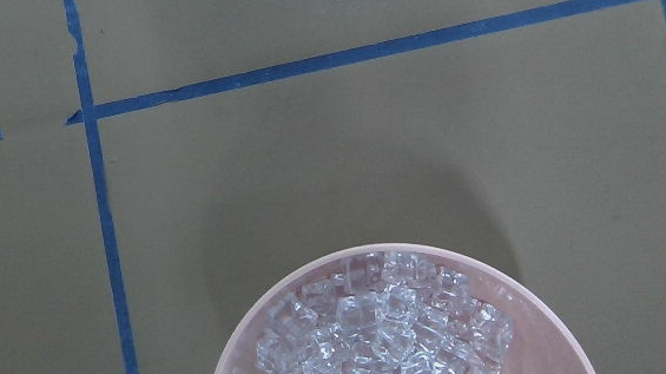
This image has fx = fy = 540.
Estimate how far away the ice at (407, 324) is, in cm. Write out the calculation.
True size ≈ 14.4 cm
Opposite edges: (266, 324), (512, 324)
Apparent size = 512 − 266 = 246 px
Distance from the camera = focal length × true size / apparent size = 540 × 14.4 / 246 = 31.6 cm
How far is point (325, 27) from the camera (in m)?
0.381
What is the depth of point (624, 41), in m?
0.356
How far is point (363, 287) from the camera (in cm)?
31.9
